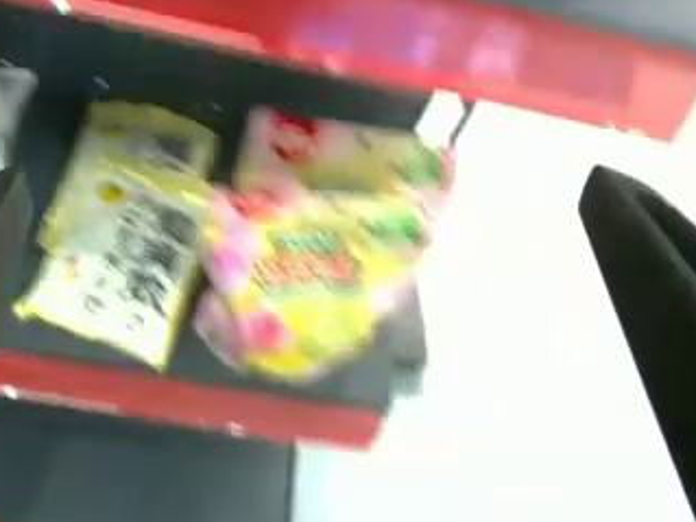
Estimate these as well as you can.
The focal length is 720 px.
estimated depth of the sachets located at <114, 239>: 627 millimetres
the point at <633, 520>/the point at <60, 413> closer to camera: the point at <60, 413>
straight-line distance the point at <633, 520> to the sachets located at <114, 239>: 1032 millimetres
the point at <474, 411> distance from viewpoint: 1268 millimetres
